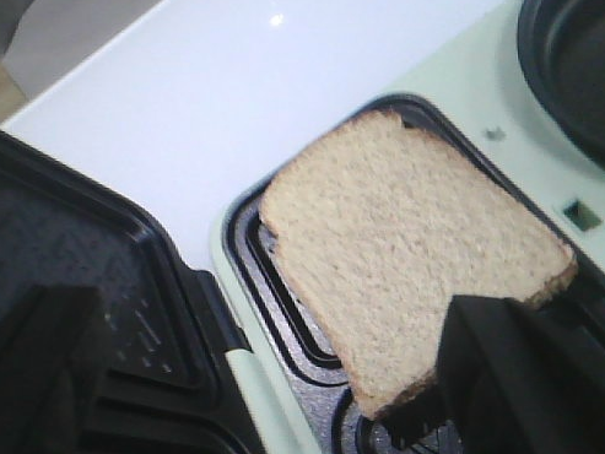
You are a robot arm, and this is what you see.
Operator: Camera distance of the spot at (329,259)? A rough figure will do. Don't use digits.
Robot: Two hundred eighty-six millimetres.
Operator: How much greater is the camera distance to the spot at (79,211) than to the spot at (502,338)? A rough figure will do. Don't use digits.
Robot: One hundred seventy-six millimetres.
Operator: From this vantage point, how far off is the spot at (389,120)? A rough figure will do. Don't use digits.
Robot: Three hundred eight millimetres.
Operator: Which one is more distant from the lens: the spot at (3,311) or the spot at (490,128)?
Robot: The spot at (490,128).
